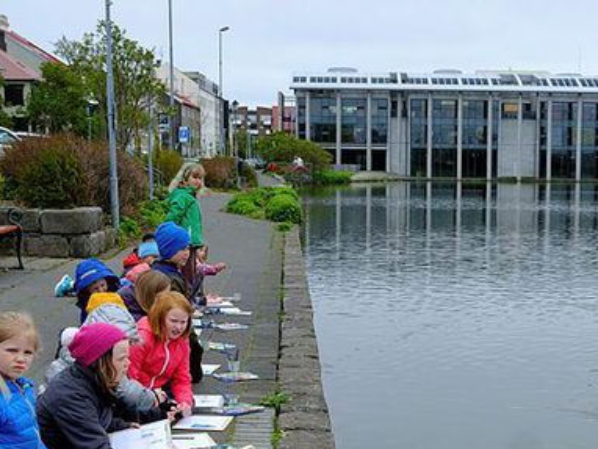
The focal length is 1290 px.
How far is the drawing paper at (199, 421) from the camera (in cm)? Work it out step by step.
Endpoints: (176, 422), (231, 423)
Actual size ~ 32.5 cm
Size in the image = sqrt((231 - 176)**2 + (423 - 422)**2) = 55 px
Distance = focal length * actual size / size in the image = 1290 * 32.5 / 55 = 762.3 cm
